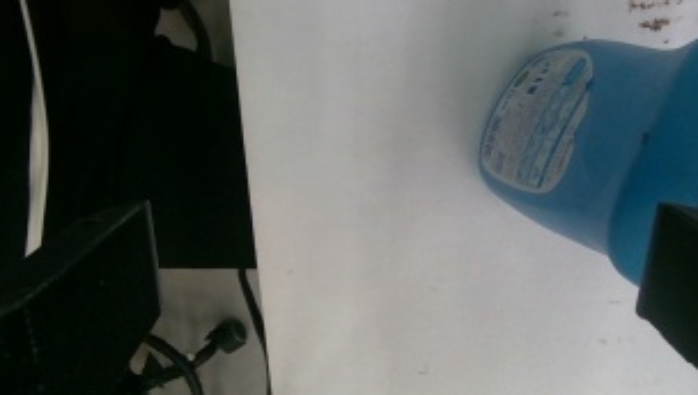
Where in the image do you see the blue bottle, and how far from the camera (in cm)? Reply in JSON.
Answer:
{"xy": [623, 157], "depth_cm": 14.4}

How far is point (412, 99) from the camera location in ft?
0.942

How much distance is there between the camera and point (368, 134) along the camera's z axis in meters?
0.292

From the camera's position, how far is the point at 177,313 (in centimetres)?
106.5

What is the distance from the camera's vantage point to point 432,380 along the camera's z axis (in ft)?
1.074

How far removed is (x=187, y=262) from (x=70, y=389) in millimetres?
352

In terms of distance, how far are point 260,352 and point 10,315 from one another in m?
1.050

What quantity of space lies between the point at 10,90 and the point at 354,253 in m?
0.243

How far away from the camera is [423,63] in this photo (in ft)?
0.927

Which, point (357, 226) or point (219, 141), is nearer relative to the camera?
point (357, 226)

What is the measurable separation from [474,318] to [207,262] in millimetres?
218

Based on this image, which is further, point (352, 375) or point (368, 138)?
point (352, 375)

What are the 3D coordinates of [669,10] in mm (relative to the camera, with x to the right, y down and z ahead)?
(180, -105, 276)

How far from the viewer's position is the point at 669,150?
0.130 m

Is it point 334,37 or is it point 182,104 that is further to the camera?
point 182,104

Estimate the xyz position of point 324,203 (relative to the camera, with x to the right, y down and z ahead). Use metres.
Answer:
(-0.014, 0.003, 0.301)

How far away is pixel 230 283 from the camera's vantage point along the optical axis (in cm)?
104.3

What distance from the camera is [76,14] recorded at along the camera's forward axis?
0.347 metres
